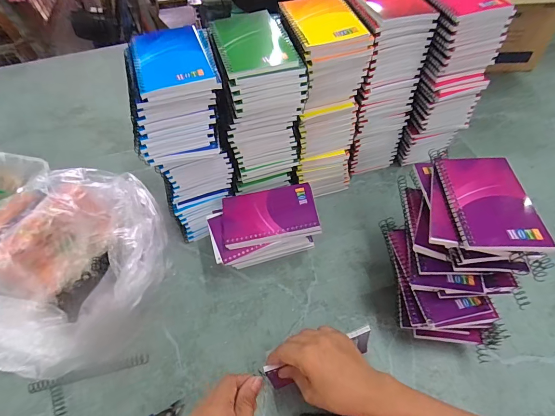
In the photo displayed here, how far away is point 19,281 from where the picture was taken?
0.491m

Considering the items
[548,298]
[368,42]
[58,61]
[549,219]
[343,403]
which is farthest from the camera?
[58,61]

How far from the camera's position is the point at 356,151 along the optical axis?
57.4 cm

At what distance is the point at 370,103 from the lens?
48.9 centimetres

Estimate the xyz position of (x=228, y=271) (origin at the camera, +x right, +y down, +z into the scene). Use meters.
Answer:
(-0.076, 0.102, 0.543)

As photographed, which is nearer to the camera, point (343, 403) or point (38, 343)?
point (343, 403)

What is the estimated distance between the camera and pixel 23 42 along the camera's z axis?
1.845 meters

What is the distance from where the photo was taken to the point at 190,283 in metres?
0.539

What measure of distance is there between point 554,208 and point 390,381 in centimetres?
43.3

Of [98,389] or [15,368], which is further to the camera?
[98,389]

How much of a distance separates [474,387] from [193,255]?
0.445m

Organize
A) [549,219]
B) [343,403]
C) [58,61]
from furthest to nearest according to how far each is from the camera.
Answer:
[58,61], [549,219], [343,403]

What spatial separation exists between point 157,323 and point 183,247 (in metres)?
0.125

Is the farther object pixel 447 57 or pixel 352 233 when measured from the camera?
pixel 352 233

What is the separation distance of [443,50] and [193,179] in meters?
0.394

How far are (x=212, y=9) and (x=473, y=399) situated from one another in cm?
207.0

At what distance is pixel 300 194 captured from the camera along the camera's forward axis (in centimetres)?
48.3

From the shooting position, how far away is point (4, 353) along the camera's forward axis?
1.351 ft

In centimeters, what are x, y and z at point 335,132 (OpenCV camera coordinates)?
(9.2, -11.8, 50.8)

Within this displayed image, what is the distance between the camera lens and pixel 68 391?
0.465 meters

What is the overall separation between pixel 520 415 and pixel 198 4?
8.106 ft

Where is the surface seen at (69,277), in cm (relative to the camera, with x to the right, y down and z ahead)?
(-31.8, 10.7, 54.3)

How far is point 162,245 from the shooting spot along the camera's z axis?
19.98 inches
